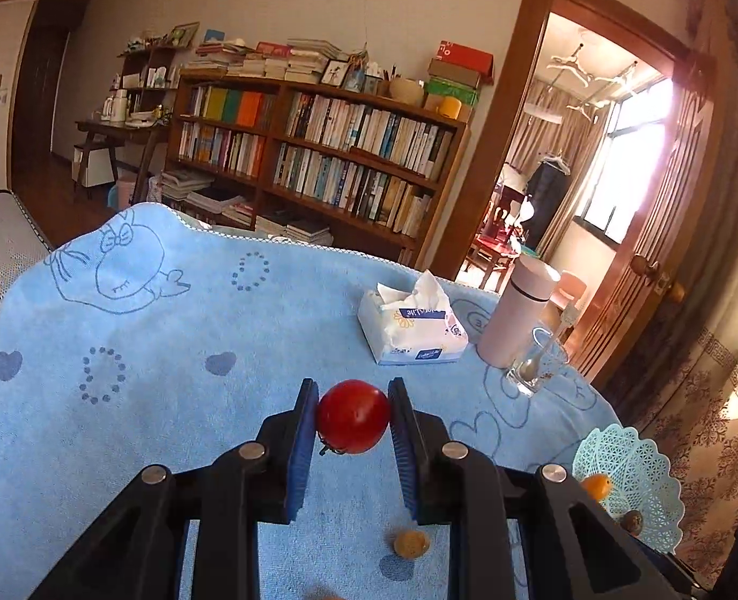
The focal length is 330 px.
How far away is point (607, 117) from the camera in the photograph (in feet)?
10.29

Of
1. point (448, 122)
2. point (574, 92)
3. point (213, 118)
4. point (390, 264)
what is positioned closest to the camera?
point (390, 264)

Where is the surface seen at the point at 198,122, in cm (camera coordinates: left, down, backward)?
(95.1, -101.3, -149.5)

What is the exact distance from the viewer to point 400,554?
19.7cm

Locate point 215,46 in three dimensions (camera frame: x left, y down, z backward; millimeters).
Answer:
(788, -1354, -1224)

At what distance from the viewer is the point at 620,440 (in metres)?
0.31

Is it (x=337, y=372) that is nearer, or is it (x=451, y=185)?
(x=337, y=372)

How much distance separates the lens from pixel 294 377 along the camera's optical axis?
0.32 meters

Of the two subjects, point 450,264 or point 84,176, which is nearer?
point 450,264

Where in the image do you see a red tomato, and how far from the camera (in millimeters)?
(354, 417), 107 millimeters

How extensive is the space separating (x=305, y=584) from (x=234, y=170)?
5.785ft

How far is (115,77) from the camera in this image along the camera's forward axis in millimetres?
1631

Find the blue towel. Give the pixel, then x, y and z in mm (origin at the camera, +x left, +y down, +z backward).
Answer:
(142, 336), at (235, 37, -284)

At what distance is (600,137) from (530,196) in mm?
1430

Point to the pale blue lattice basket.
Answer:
(646, 465)

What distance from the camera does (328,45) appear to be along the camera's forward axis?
109.3 cm

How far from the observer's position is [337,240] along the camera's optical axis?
5.111 feet

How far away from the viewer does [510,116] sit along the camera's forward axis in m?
1.15

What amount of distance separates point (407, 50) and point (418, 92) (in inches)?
9.06

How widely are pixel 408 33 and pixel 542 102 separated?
3.98 metres
